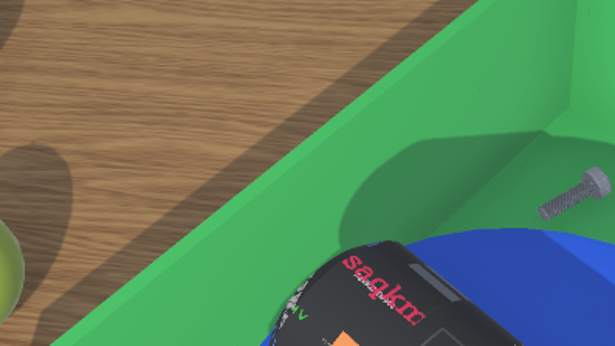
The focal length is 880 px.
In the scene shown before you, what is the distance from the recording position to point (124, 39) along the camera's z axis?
0.548m

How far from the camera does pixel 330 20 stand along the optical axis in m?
0.525

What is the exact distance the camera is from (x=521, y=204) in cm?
42.3

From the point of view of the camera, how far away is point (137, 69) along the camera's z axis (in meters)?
0.531

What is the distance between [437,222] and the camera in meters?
0.420

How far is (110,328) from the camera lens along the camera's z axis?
0.297 metres

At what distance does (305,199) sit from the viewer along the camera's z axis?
0.332 metres

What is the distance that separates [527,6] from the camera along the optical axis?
1.192 feet
